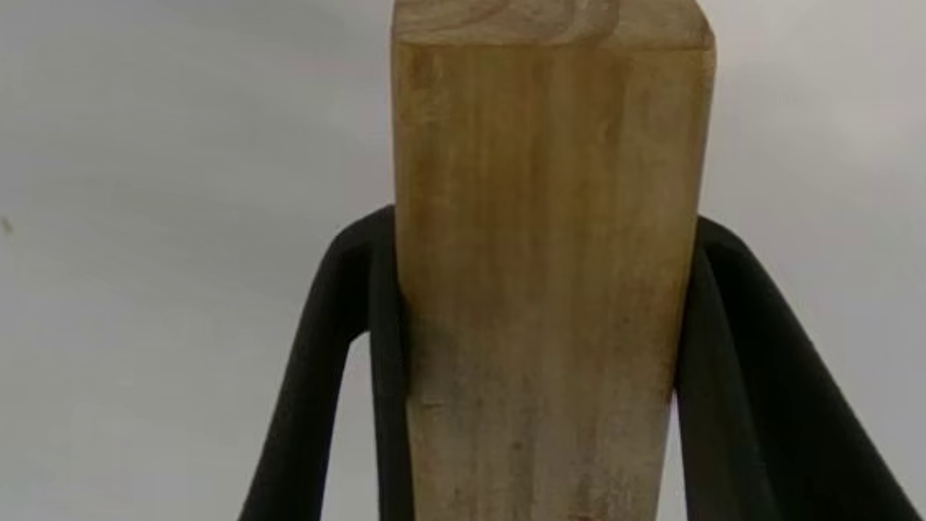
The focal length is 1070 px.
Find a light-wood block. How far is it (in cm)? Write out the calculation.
Position in the image: (551, 175)
Edge pixels: (396, 248), (694, 248)
Size in the image = 694 − 396 = 298 px
Physical size ≈ 2.9 cm
Distance from the camera = focal length × physical size ÷ size in the image = 1070 × 2.9 ÷ 298 = 10.4 cm
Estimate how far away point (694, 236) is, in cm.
10.3
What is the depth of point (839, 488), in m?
0.09
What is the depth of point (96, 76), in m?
0.19
